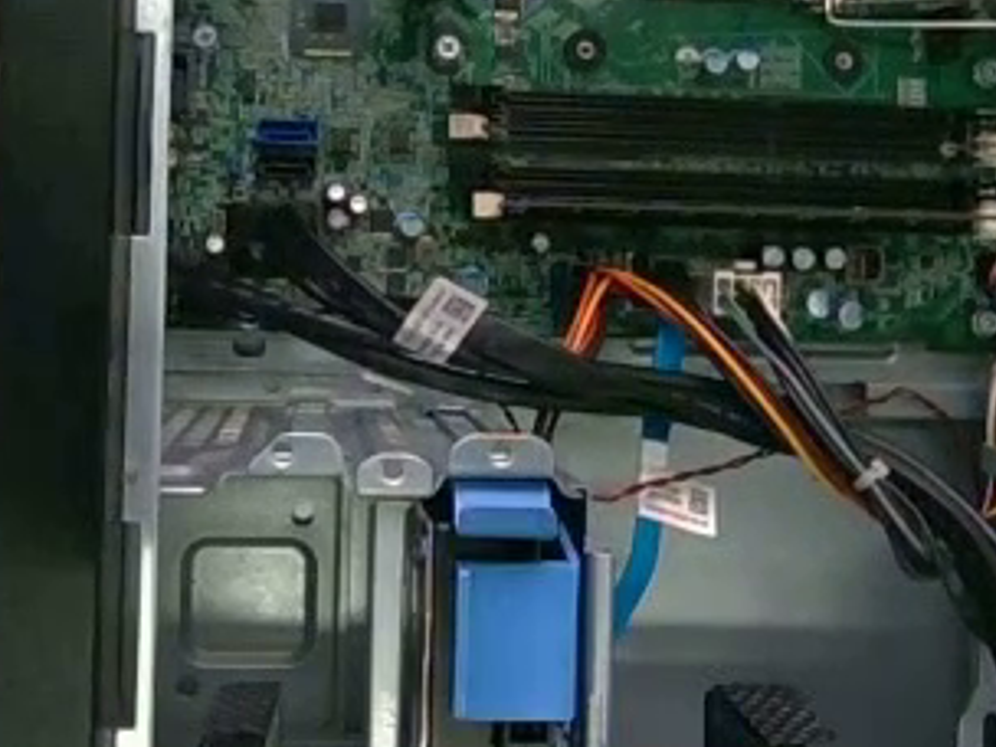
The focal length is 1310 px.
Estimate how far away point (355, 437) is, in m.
0.235
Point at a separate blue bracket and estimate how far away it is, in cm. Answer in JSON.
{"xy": [512, 555], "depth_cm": 22.0}
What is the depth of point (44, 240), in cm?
19.5
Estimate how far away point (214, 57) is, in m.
0.354
